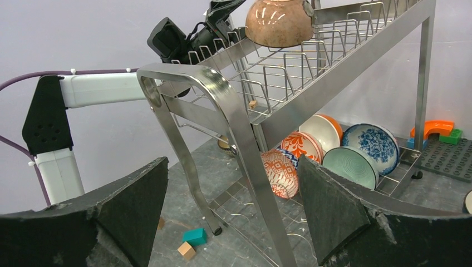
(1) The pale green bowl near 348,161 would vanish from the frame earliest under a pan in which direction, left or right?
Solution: left
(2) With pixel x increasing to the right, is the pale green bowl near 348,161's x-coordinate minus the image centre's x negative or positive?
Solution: positive
